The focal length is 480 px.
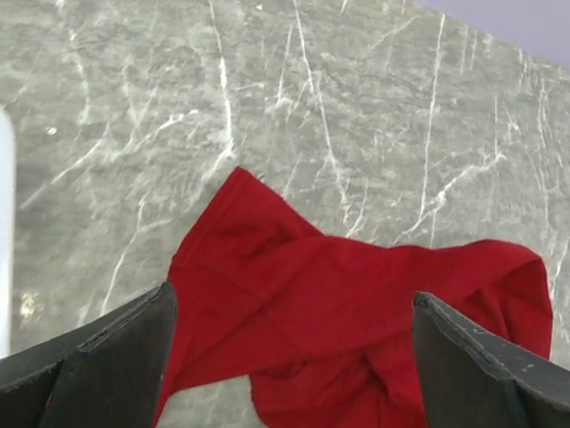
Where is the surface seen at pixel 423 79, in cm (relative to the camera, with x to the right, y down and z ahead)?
(17.5, -16.9, 60.4)

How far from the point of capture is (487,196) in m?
0.601

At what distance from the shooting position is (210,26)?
480 mm

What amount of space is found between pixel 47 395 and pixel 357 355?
0.379 metres

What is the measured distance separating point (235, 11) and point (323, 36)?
0.337ft

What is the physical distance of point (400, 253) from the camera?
48.2 centimetres

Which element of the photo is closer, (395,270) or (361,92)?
(395,270)

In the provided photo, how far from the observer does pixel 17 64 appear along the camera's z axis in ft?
1.276

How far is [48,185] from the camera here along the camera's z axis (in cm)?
37.3

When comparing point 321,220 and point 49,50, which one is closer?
point 49,50

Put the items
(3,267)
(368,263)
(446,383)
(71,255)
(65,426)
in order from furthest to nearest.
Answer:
(368,263) → (71,255) → (3,267) → (446,383) → (65,426)

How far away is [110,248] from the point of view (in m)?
0.380

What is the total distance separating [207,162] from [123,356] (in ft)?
1.112

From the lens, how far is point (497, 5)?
655 millimetres

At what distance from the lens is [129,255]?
38.5 cm

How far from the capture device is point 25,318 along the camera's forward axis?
0.341 meters

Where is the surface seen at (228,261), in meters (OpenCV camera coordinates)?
(-0.048, 0.041, 0.411)

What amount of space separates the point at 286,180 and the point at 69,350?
382 mm

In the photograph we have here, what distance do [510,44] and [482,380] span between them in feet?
2.495

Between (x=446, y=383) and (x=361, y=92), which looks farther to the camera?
(x=361, y=92)

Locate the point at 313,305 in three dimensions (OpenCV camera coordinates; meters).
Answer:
(0.025, 0.081, 0.420)

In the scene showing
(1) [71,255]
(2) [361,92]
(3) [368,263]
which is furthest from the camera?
(2) [361,92]

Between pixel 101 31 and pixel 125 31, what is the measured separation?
0.068 feet
